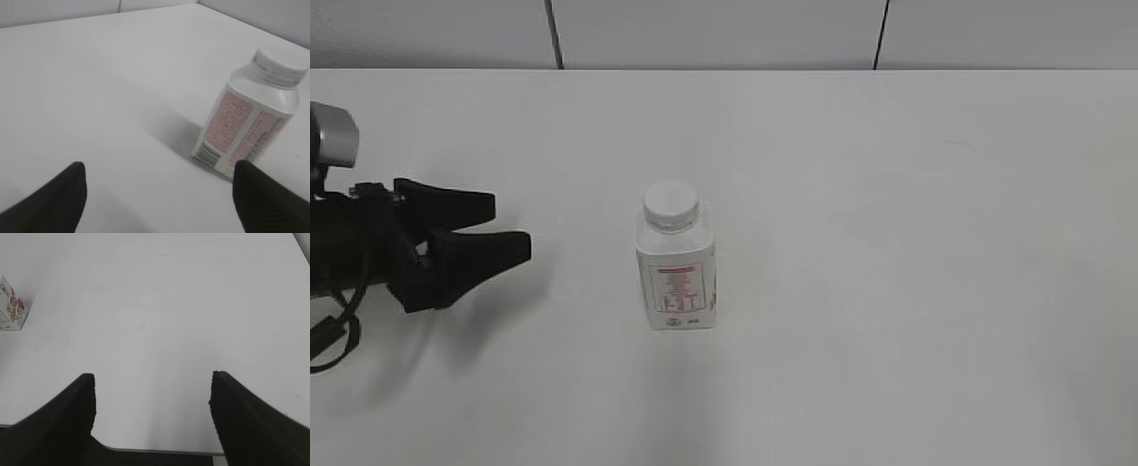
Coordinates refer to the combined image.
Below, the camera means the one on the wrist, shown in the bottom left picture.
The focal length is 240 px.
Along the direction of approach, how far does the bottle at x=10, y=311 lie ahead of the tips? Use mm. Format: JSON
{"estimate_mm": 286}
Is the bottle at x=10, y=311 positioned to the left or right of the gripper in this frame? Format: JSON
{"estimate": "left"}
